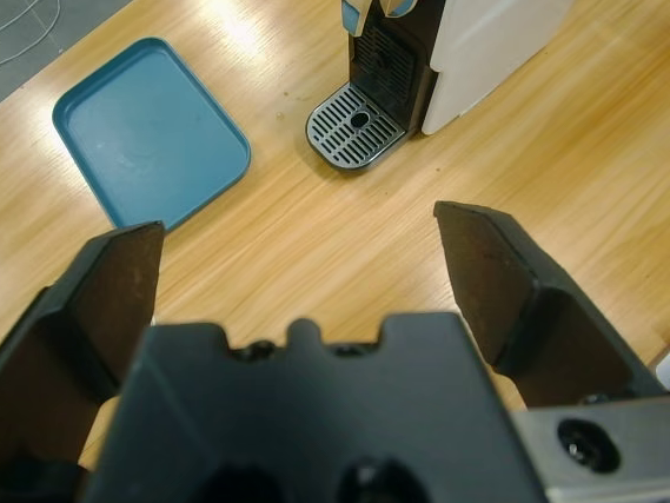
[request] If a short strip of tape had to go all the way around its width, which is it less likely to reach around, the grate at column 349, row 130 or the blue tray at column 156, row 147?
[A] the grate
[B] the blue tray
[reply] [B] the blue tray
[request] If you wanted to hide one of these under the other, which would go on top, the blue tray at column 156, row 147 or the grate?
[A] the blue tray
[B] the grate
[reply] [A] the blue tray
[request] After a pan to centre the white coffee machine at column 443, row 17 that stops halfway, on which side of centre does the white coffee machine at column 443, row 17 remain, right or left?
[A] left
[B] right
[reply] [B] right
